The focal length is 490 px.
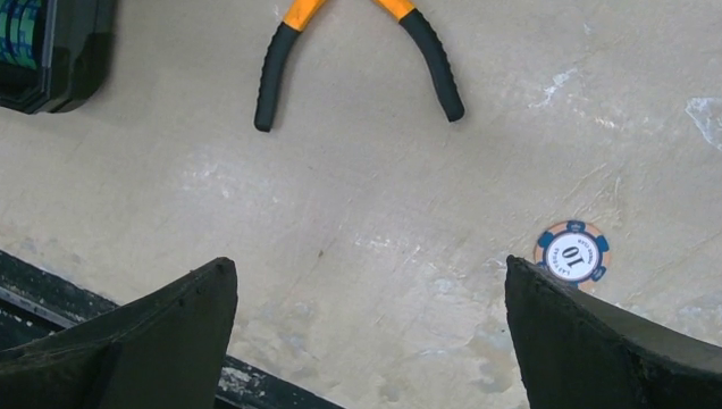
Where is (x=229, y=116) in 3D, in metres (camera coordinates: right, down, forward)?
(-0.076, -0.052, 0.289)

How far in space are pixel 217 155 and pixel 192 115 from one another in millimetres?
27

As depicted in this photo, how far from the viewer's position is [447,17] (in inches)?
10.02

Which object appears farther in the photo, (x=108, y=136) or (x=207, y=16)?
(x=108, y=136)

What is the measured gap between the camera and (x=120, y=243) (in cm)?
32.2

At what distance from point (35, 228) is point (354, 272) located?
8.50 inches

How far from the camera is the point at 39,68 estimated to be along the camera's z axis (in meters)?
0.247

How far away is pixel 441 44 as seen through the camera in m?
0.248

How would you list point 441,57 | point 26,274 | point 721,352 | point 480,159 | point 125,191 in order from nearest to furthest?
point 721,352
point 441,57
point 480,159
point 125,191
point 26,274

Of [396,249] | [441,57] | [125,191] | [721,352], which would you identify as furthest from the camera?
[125,191]

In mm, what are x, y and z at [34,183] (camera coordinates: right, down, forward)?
(-211, -14, 323)

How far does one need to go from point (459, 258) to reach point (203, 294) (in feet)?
0.624

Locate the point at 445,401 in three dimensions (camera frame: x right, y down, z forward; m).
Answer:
(0.053, 0.122, 0.308)

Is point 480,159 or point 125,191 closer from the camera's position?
point 480,159

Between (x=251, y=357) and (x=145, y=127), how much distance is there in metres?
0.159

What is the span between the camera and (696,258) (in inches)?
10.28

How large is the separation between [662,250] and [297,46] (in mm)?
229

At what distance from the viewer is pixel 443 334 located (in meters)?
0.297

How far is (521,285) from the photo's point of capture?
0.425 ft

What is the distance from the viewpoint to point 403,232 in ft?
0.940

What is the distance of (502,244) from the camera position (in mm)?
278

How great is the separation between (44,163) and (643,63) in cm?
35.7

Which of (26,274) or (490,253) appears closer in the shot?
(490,253)
